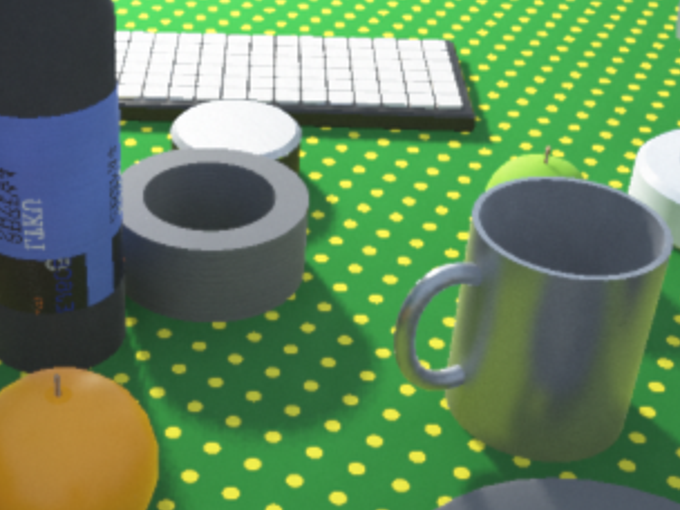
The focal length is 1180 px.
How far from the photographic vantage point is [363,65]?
0.897 metres

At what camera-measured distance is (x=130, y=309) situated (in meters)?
0.652

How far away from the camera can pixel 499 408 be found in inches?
22.49

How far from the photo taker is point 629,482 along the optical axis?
574 mm

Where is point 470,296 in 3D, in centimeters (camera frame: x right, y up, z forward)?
(5.9, -1.9, 56.3)

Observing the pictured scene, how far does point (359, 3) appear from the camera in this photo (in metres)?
1.045

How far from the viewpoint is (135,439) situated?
48.0 centimetres

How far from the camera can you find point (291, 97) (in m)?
0.847

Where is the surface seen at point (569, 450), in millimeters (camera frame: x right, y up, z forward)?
(106, -92, 578)

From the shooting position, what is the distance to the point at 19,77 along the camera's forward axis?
1.657ft

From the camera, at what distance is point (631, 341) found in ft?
1.813
